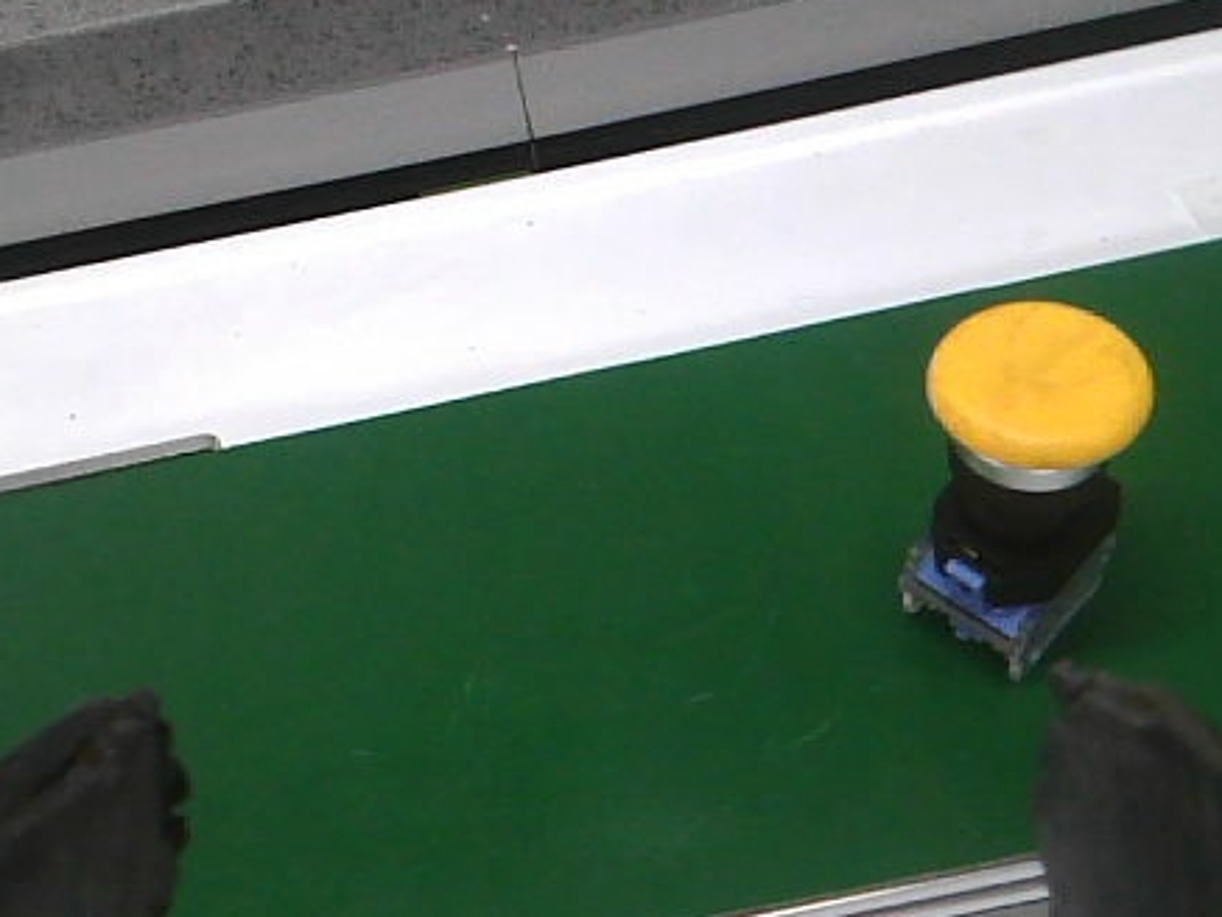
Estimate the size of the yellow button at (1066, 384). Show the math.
Real size ≈ 3.8 cm
Edge pixels: (926, 384), (1153, 384)
Size in the image = 1153 - 926 = 227 px
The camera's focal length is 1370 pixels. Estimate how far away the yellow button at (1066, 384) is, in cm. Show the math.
Distance from the camera = focal length × real size / size in the image = 1370 × 3.8 / 227 = 22.9 cm
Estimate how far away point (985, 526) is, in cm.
26.4
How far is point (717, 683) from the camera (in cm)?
29.9
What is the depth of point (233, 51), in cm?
45.5
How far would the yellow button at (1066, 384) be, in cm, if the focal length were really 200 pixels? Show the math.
Distance from the camera = focal length × real size / size in the image = 200 × 3.8 / 227 = 3.3 cm
